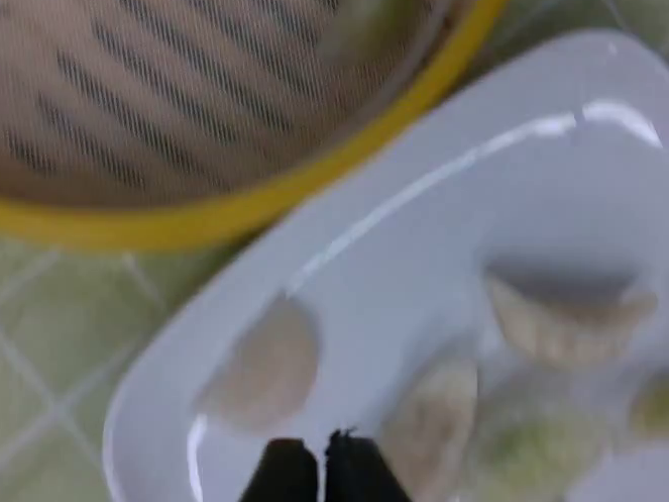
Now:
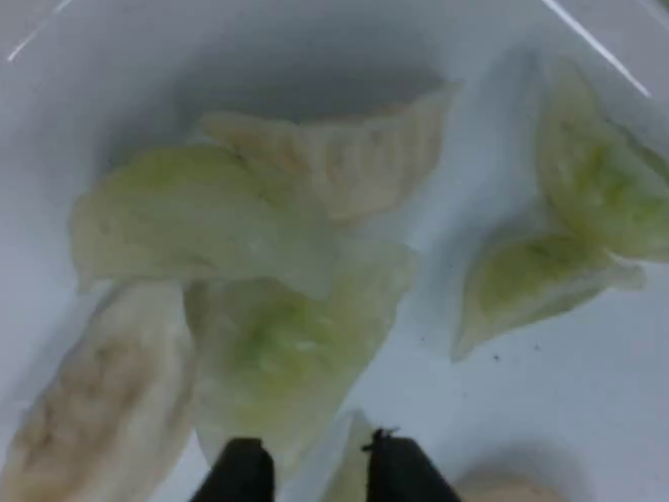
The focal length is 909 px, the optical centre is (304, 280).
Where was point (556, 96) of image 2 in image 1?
out of view
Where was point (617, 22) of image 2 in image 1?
out of view
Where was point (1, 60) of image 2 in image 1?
[381, 201]
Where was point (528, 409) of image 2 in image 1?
[658, 496]
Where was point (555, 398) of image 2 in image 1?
out of view
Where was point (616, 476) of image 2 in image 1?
out of view
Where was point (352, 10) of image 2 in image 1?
[595, 213]
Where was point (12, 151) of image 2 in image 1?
[372, 257]
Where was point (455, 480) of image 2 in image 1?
out of view
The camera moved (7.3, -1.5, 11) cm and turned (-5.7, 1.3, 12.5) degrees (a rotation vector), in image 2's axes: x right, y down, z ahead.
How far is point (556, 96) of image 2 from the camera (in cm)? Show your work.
Same point in image 1: out of view, so can't triangulate
Estimated depth ≈ 20.9 cm
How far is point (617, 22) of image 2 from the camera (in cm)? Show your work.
Same point in image 1: out of view, so can't triangulate
Estimated depth ≈ 20.7 cm
